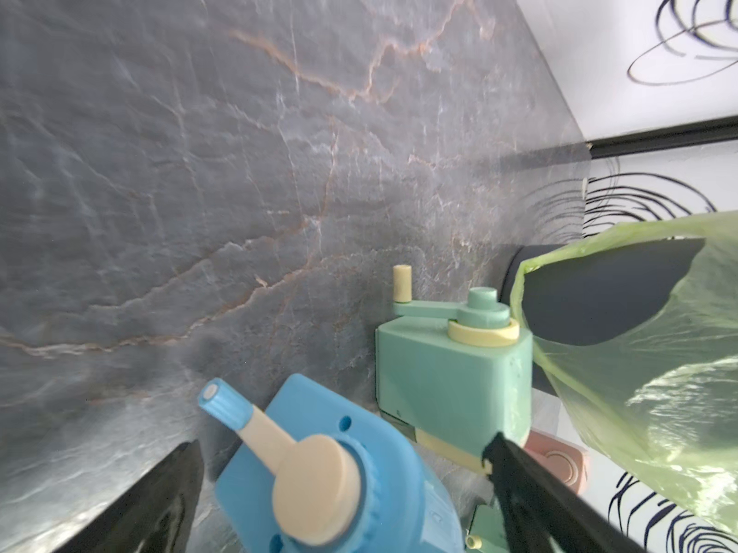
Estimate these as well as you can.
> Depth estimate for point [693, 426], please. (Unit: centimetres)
21.7 centimetres.
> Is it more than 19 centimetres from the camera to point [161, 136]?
No.
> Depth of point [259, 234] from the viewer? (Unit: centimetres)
13.3 centimetres.
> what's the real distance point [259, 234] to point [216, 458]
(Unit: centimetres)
9.2 centimetres.
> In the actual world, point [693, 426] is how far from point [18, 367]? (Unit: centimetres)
34.4 centimetres.
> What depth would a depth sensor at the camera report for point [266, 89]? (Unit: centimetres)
12.9 centimetres.
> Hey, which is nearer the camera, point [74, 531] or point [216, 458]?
Point [74, 531].
